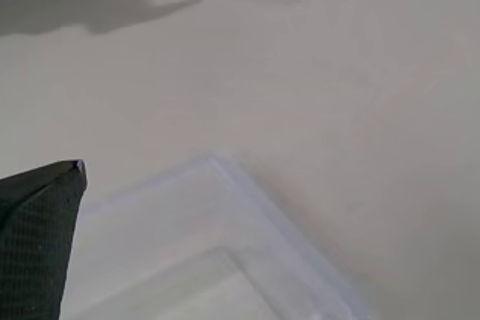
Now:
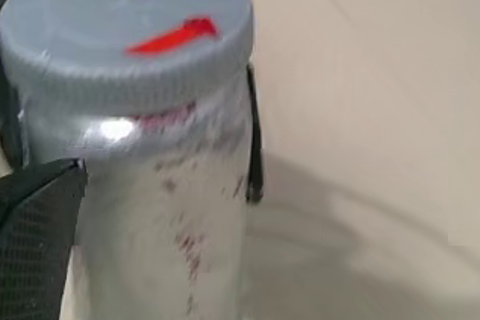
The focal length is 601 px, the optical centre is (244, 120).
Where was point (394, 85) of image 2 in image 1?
out of view
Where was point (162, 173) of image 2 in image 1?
moved
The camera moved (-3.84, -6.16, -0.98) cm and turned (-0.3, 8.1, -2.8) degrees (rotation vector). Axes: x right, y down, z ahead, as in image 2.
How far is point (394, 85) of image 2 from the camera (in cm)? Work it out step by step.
In image 1: out of view, so can't triangulate
Depth by eye ≈ 45.8 cm
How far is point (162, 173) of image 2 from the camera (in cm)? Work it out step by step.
In image 1: it moved, so can't triangulate
Depth by eye ≈ 10.9 cm
